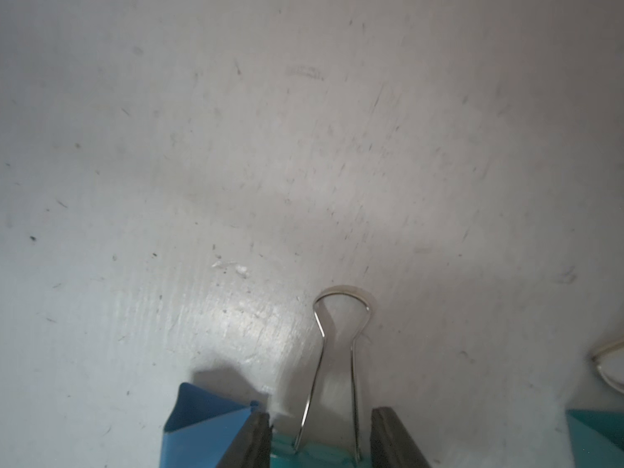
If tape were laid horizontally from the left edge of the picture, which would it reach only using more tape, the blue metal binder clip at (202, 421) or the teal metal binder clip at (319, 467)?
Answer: The teal metal binder clip
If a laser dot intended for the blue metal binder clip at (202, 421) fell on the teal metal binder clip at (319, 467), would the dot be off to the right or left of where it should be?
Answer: Right
